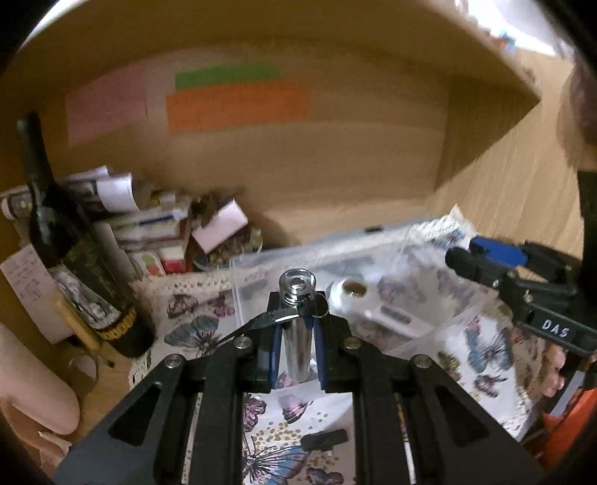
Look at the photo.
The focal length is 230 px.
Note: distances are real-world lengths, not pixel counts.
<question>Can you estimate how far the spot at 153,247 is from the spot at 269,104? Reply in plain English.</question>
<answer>Around 24.1 cm, point to point.</answer>
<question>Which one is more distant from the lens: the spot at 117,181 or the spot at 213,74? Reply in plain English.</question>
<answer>The spot at 213,74 lies farther out.</answer>
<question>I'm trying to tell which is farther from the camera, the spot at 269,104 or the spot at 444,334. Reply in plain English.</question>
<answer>The spot at 269,104 is farther.</answer>
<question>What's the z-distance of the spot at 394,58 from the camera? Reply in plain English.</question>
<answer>It's 27.0 cm away.</answer>
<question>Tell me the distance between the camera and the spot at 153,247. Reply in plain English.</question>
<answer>22.3 cm, roughly.</answer>
